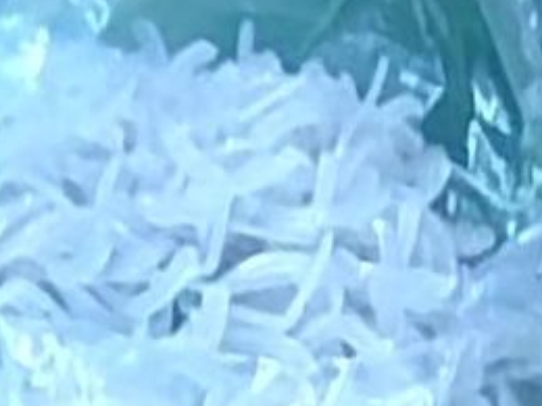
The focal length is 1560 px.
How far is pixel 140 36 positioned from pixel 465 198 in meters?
0.153

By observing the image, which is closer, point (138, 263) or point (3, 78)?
point (138, 263)

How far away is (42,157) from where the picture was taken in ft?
1.845

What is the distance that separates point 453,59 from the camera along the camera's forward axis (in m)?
0.627

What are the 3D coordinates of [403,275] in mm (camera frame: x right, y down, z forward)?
(43, 24, 510)

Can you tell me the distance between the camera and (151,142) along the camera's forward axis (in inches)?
22.41

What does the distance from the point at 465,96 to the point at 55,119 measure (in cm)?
16.1

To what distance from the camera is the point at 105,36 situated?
62.0 centimetres

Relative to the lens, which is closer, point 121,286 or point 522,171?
point 121,286

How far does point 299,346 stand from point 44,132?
0.141 metres

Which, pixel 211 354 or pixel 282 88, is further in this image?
pixel 282 88

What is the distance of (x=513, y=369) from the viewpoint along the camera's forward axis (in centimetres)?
48.9

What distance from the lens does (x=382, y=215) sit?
532 millimetres

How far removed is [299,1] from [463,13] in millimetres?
68

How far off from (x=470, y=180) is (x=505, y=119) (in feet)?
0.127

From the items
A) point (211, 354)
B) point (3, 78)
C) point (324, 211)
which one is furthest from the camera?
point (3, 78)

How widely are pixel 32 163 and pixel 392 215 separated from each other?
0.424 ft

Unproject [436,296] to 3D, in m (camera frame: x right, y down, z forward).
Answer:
(0.054, 0.031, 0.508)

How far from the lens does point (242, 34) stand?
0.657m

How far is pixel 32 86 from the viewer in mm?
595

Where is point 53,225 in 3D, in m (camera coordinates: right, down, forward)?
(-0.073, 0.007, 0.532)

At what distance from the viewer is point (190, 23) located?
0.659 meters

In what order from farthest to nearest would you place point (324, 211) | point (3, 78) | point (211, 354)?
point (3, 78), point (324, 211), point (211, 354)
